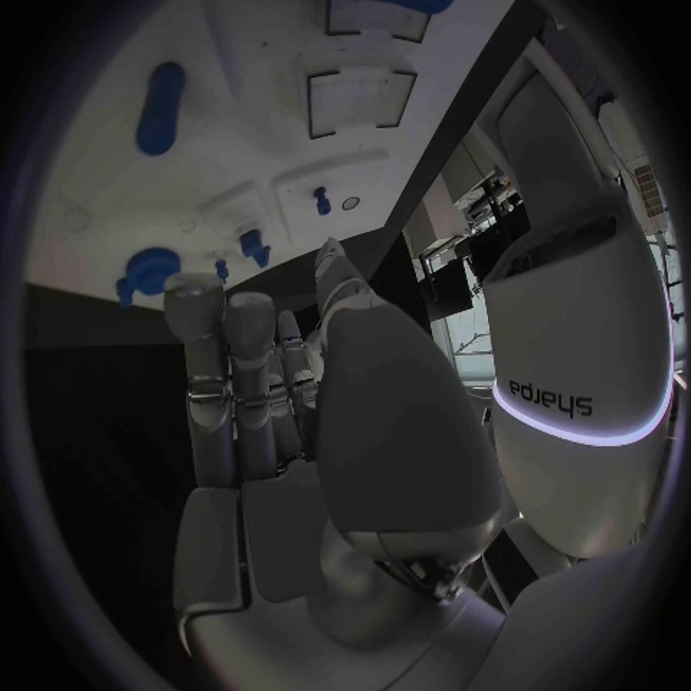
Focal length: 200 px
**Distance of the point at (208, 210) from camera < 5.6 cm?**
No

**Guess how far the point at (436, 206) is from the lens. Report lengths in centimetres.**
It's 121.4 cm away.

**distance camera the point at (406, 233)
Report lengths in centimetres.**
Around 142.8 cm.

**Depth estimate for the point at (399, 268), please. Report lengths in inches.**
Close to 56.9 in.

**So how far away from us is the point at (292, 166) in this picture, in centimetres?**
13.5 cm or so.

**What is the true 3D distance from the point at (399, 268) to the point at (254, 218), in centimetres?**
The distance is about 144.5 cm.

